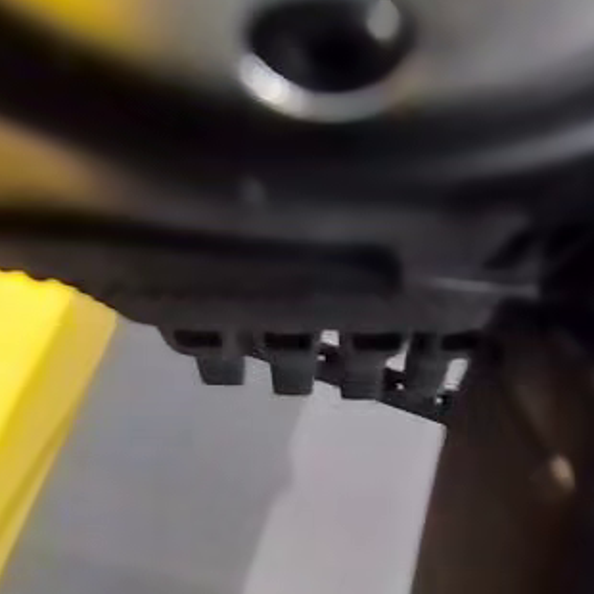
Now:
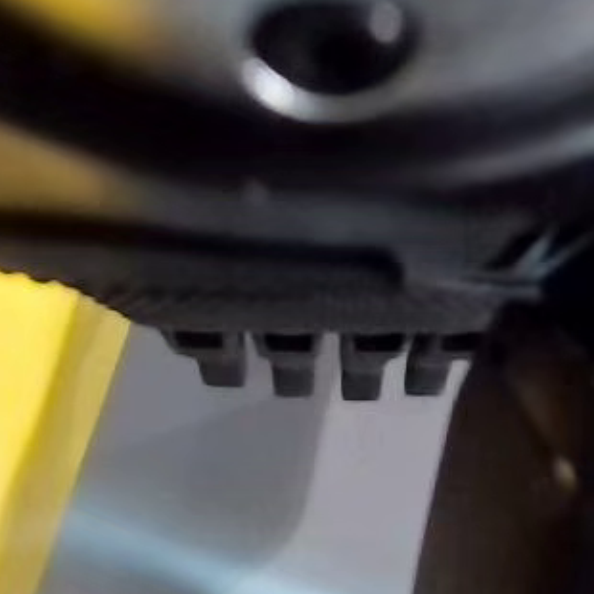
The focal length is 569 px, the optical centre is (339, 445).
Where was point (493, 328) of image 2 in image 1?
on the gripper
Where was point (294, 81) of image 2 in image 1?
moved
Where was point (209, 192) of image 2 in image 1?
on the gripper
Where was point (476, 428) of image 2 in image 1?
on the gripper
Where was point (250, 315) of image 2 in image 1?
on the gripper
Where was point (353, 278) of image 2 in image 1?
on the gripper
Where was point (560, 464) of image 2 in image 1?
on the gripper
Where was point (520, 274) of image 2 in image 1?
on the gripper
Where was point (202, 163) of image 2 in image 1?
on the gripper
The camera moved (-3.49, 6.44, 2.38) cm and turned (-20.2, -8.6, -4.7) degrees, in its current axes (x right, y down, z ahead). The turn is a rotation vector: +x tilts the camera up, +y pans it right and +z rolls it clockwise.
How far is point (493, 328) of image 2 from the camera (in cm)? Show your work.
In image 1: it moves with the camera, so can't triangulate
Estimated depth ≈ 6.4 cm
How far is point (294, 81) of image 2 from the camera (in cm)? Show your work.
In image 1: it moved, so can't triangulate
Estimated depth ≈ 4.5 cm
